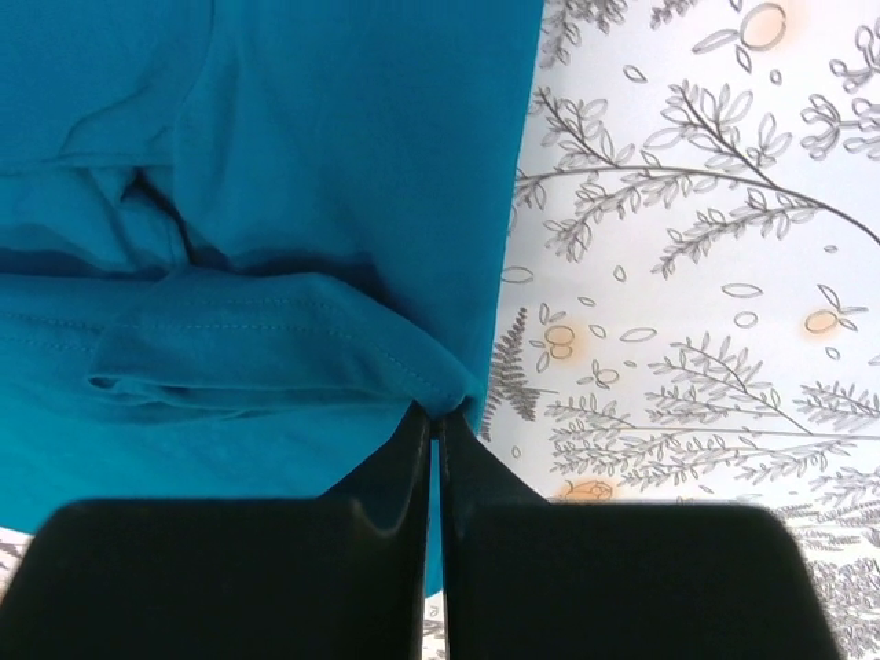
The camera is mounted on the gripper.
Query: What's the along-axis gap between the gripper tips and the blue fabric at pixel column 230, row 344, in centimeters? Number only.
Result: 0.7
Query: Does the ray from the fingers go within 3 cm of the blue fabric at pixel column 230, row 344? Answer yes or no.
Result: no
